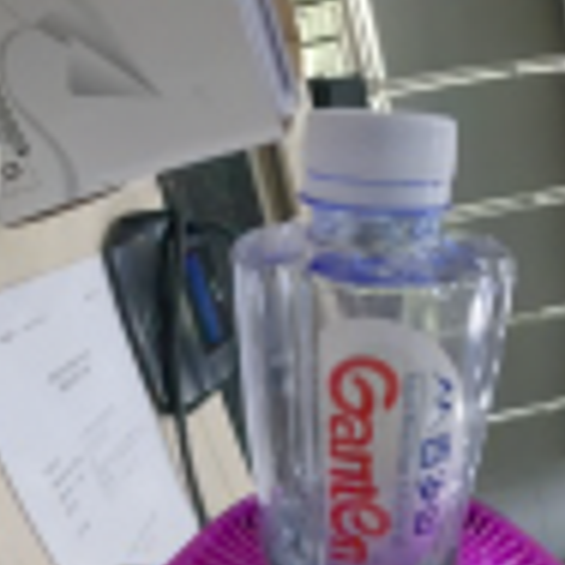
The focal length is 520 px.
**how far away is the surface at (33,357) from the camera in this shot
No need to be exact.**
Approx. 35 cm

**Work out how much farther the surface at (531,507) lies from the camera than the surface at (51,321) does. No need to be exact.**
Approx. 364 cm

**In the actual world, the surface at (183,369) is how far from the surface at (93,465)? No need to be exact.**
Approx. 17 cm

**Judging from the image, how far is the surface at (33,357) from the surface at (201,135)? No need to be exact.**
Approx. 20 cm

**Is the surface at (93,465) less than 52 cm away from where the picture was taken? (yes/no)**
Yes

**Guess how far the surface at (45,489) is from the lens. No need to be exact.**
Approx. 32 cm

